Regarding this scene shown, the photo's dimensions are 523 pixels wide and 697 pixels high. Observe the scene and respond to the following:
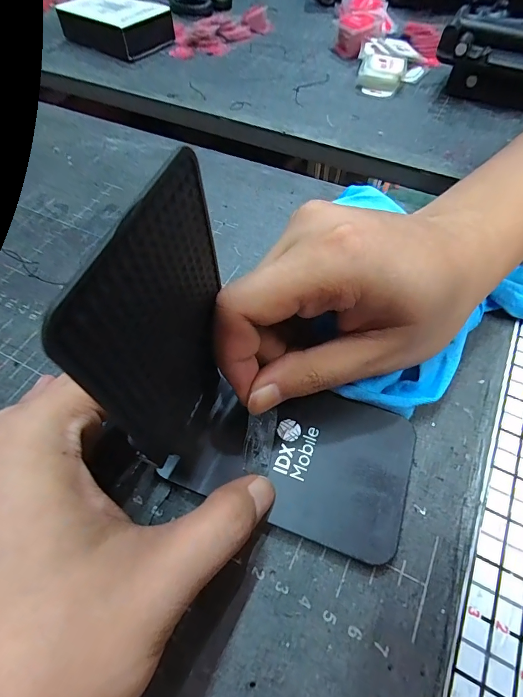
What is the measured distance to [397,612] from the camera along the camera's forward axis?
142mm

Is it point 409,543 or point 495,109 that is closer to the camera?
point 409,543

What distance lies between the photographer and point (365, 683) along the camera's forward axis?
0.131 m

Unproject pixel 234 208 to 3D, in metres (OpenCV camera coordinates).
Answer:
(-0.019, -0.102, 0.271)

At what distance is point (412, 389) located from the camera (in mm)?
182

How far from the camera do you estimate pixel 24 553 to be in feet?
0.301

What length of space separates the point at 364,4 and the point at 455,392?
489 mm

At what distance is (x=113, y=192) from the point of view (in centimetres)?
28.4

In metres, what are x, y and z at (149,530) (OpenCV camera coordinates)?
(-0.035, 0.057, 0.115)

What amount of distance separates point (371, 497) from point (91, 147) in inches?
13.46

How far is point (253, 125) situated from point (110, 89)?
16.4 centimetres

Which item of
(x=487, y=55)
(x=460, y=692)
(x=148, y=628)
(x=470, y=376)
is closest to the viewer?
(x=148, y=628)

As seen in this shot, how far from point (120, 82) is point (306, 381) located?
39.4cm

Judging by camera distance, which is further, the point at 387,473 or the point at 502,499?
the point at 502,499

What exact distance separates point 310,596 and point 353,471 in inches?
2.02

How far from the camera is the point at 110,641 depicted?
0.090 metres

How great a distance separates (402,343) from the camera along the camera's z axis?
0.496 feet

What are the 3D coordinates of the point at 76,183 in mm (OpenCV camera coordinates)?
(-146, -129, 289)

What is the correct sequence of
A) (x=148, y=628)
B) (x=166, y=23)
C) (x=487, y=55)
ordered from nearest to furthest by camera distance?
(x=148, y=628), (x=487, y=55), (x=166, y=23)

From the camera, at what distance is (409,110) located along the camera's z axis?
0.340 m

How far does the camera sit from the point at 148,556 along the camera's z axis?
0.347ft

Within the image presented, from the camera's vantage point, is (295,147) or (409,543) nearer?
(409,543)

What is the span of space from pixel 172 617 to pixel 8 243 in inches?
10.23
